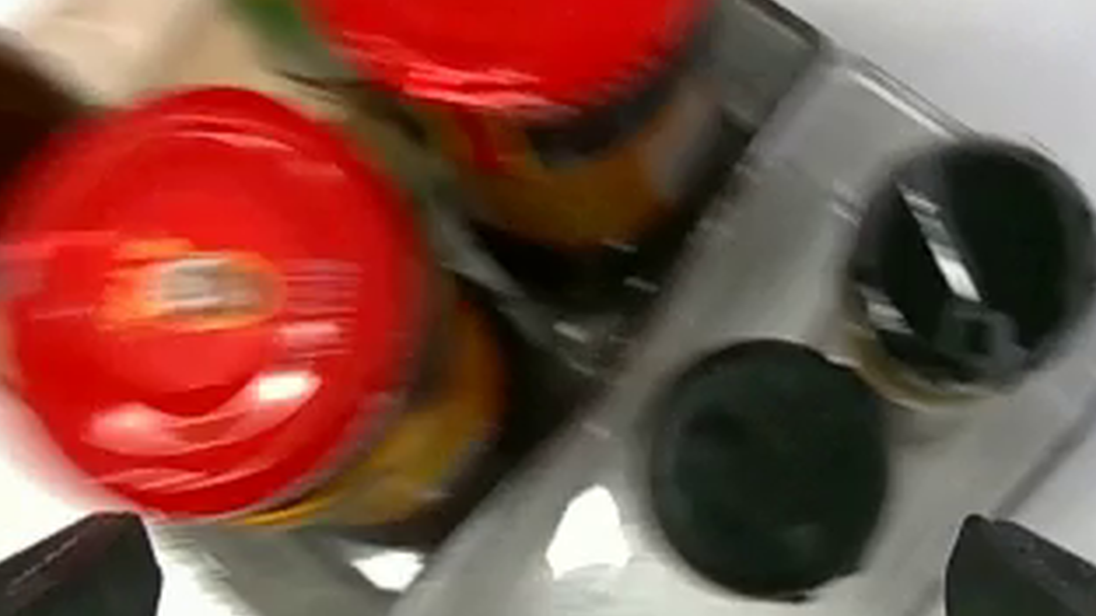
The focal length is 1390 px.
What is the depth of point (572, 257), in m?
0.290
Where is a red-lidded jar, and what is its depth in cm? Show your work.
Position in the image: (239, 337)
Edges: (59, 454), (413, 222)
Span in pixels = √((413 − 59)² + (454 − 222)²) = 423 px
Real span ≈ 6.2 cm
Distance from the camera = focal length × real span / span in pixels = 1390 × 6.2 / 423 = 20.4 cm
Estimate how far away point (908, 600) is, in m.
0.311
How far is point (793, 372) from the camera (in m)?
0.216
